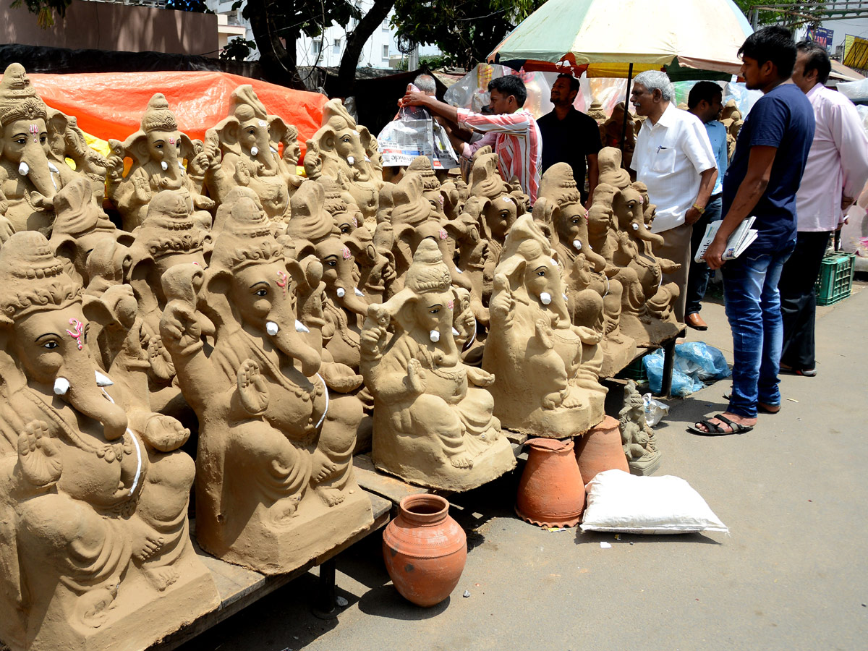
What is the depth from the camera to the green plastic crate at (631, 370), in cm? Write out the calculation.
Edges: (615, 377), (647, 377)
Real size across the line of sight ≈ 25.4 cm
Apparent size = 647 - 615 = 32 px
Focal length ≈ 780 px
Distance from the camera = focal length × real size / apparent size = 780 × 25.4 / 32 = 619.1 cm
